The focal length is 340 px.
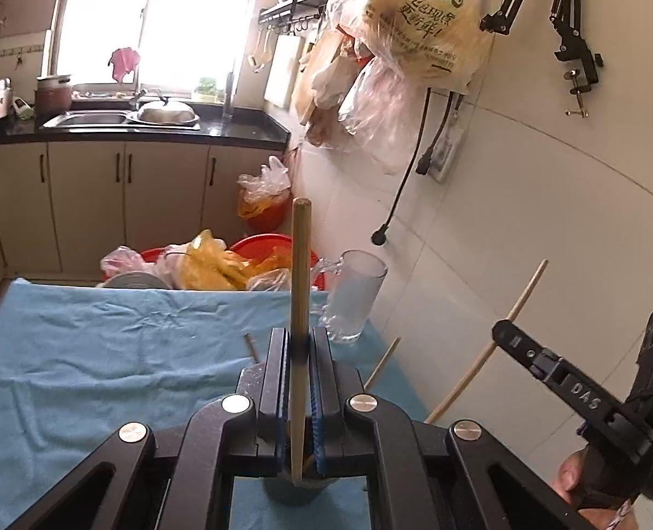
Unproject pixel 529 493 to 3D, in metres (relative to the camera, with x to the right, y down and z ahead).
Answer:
(0.042, 0.046, 0.046)

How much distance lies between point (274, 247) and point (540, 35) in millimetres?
904

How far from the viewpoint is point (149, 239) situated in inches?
55.41

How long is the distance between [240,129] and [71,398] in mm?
1394

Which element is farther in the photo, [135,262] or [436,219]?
[135,262]

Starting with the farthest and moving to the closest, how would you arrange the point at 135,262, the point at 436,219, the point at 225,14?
1. the point at 225,14
2. the point at 135,262
3. the point at 436,219

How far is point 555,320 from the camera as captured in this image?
414 millimetres

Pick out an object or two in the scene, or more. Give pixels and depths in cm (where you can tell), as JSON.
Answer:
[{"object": "blue cloth", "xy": [84, 367], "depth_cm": 37.0}, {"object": "dark utensil cup", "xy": [296, 489], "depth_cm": 28.6}, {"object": "glass mug", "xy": [354, 296]}, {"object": "wooden chopstick", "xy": [300, 280]}, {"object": "tiled wall", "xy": [547, 193], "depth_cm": 42.3}]

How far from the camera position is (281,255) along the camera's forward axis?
101.9cm

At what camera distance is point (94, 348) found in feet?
1.326

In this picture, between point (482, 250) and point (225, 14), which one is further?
point (225, 14)

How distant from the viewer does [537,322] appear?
1.451 feet

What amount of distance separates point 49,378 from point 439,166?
2.495 ft

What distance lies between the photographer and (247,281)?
0.926 metres

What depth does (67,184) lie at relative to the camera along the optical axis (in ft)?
3.584

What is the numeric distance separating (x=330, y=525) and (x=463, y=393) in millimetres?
366

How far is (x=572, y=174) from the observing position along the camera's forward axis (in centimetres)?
37.9

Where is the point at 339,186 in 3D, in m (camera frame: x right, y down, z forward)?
(0.040, -0.237, 1.000)
